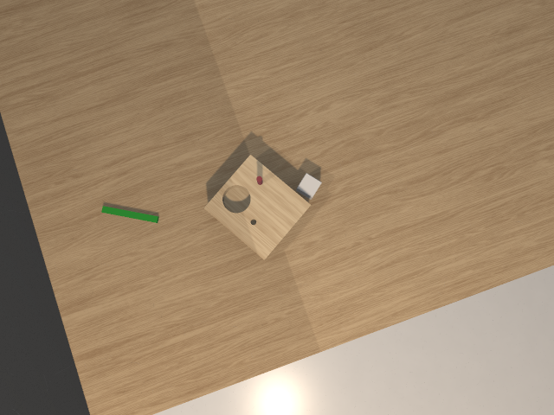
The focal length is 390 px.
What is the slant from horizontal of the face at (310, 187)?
0°
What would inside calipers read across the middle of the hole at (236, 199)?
2.1 inches
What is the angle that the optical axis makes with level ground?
84°
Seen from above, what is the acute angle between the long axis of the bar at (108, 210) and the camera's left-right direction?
11°
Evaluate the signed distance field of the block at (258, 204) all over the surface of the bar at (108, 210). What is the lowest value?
4.0 inches
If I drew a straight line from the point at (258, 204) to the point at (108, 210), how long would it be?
12.1 inches
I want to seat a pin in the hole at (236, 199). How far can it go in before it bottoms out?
1.0 inches
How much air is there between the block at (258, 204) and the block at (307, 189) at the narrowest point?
0.4 inches
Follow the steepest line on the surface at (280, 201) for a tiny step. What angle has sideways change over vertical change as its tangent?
90°
